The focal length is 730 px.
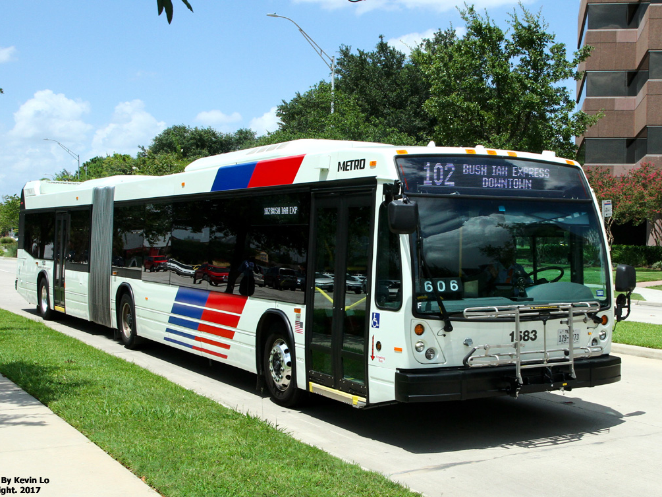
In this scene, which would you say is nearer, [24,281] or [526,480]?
[526,480]

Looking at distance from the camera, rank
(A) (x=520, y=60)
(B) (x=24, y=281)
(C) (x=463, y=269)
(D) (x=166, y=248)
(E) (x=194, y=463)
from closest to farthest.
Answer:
(E) (x=194, y=463), (C) (x=463, y=269), (D) (x=166, y=248), (B) (x=24, y=281), (A) (x=520, y=60)

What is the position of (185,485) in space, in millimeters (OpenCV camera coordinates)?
(-1036, 1685, 5193)

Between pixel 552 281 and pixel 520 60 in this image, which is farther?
pixel 520 60

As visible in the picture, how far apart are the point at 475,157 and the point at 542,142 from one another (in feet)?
58.8

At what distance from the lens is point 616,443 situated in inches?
279

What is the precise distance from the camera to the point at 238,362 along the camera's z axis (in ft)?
31.7

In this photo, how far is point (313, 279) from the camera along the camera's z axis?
8062 millimetres

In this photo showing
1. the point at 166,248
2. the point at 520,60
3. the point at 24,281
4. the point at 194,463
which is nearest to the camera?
the point at 194,463

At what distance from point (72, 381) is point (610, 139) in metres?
45.1

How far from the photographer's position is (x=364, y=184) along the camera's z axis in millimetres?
7325

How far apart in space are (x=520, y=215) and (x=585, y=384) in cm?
182

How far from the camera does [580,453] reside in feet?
22.0

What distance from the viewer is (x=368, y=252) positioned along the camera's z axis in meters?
7.15

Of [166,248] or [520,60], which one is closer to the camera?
[166,248]

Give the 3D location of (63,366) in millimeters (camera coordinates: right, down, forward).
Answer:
(-3726, 1638, 10164)

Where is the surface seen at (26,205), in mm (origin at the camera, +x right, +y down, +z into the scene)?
(-7897, -1117, 18889)

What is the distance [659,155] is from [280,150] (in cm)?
4035

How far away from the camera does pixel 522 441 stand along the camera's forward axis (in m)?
7.15

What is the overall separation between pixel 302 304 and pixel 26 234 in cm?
1305

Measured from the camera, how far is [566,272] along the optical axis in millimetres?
7615

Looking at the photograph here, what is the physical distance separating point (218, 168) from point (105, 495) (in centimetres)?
605

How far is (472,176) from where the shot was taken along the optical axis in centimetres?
721
